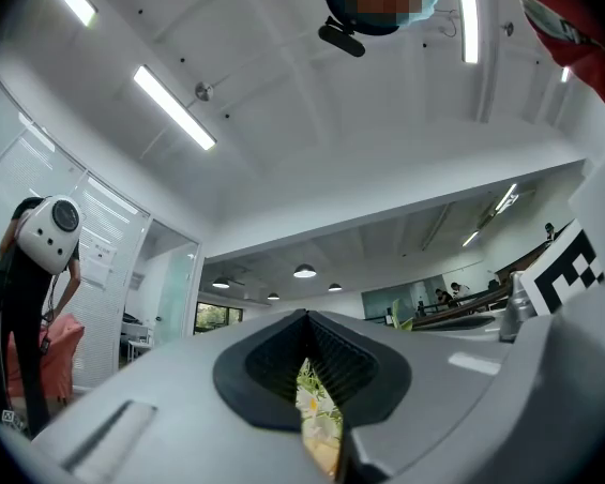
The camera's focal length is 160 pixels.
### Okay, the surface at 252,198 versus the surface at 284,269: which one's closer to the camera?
the surface at 252,198

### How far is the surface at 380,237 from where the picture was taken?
18.0 ft

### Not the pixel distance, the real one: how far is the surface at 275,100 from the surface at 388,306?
24.8 ft

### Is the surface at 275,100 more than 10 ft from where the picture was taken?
no

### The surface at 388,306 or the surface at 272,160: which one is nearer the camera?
the surface at 272,160

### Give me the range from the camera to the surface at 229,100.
5.8 ft

